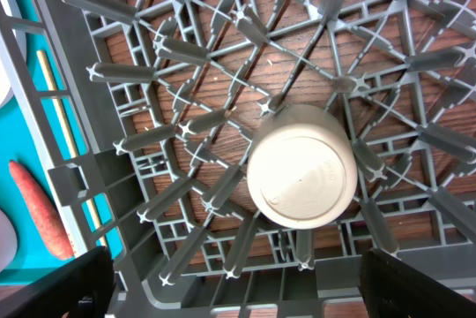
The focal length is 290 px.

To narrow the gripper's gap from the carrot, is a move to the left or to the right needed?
Left.

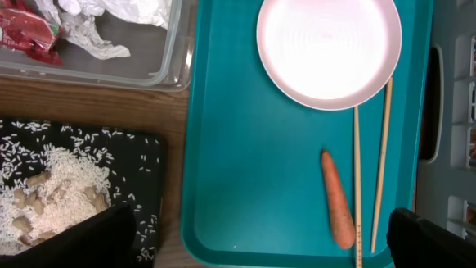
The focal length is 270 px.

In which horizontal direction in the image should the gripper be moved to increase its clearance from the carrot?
Left.

